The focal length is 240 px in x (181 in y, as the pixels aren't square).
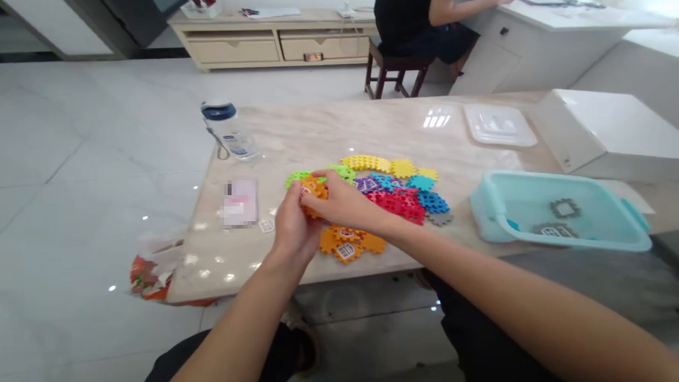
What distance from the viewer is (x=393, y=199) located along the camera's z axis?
0.539 meters

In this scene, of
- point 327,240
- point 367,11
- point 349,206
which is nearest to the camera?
point 349,206

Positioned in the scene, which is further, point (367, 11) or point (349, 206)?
point (367, 11)

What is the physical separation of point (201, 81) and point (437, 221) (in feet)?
6.788

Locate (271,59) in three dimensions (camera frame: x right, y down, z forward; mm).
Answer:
(-503, -1267, 1539)

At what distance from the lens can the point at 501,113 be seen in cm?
75.3

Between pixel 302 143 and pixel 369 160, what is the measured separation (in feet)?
0.690

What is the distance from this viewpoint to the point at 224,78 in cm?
168.0

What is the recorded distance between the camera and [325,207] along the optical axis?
0.328 m

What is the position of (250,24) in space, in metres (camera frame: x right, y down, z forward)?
(-0.558, -1.364, 1.256)

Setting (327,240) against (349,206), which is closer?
(349,206)

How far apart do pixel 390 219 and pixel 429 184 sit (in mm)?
317

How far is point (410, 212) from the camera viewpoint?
53.4 centimetres

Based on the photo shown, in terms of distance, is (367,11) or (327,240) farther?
(367,11)

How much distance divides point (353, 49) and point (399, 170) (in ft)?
5.493

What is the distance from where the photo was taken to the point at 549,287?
239 millimetres

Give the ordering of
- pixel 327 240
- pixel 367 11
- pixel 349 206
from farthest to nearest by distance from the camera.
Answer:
pixel 367 11 > pixel 327 240 > pixel 349 206

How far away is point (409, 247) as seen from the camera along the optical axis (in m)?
0.293

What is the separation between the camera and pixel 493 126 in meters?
0.716

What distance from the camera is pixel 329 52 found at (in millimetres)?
1582

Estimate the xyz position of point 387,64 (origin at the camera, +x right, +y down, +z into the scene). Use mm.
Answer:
(234, -813, 1018)

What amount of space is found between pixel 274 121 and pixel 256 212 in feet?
1.308

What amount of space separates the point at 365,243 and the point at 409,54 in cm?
109.0
